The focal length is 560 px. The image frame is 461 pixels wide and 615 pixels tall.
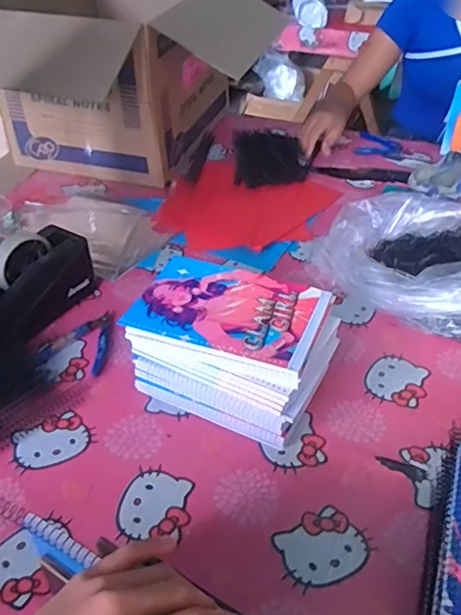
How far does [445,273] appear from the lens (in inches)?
28.28

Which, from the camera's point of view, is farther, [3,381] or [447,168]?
[447,168]

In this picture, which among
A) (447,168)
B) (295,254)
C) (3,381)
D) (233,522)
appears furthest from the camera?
(447,168)

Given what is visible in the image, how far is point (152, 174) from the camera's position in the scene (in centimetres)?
109.8

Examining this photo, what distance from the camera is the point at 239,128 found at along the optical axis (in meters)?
1.287

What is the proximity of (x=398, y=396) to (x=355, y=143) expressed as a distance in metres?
0.755

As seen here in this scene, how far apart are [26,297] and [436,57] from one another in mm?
1079

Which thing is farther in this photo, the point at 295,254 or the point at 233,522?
the point at 295,254

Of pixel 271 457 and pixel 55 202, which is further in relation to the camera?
pixel 55 202

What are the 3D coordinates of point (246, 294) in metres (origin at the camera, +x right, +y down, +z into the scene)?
(0.019, -0.015, 0.666)

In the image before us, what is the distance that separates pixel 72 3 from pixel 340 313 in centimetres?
106.2

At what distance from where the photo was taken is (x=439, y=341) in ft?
2.488

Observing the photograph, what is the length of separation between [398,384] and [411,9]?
980 mm

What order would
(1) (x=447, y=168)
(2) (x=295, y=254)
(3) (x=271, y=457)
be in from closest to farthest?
(3) (x=271, y=457) → (2) (x=295, y=254) → (1) (x=447, y=168)

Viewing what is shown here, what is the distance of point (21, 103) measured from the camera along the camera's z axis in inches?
42.34

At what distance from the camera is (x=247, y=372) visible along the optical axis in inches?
23.18

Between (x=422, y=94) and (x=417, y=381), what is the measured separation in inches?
36.55

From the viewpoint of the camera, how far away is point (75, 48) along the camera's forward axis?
97.8 centimetres

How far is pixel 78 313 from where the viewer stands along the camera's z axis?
32.74 inches

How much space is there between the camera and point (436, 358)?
73.5 centimetres

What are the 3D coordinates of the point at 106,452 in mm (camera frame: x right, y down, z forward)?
(-141, 164, 630)

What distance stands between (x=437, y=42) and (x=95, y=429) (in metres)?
1.161

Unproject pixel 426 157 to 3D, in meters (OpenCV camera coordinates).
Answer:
(0.424, -0.325, 1.218)
